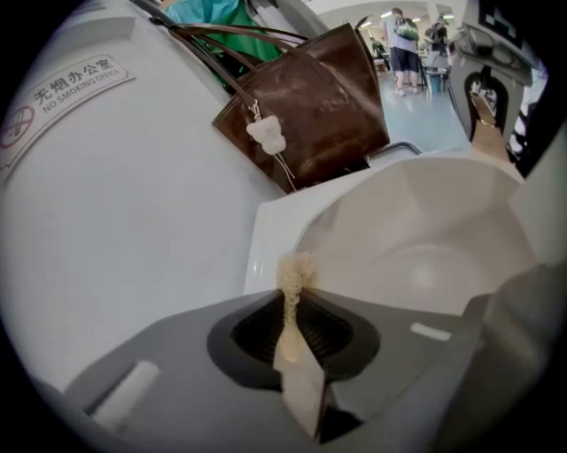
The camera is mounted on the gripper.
Relative to the camera, the scrubber near column 295, row 270 sits at a depth of 96 mm.
The distance from the camera to pixel column 277, row 157 is 278 mm.
Pixel column 277, row 218 appears at a camera distance of 232 mm.
Of the two, pixel column 343, row 152 and pixel column 170, row 285, the farther is pixel column 343, row 152.
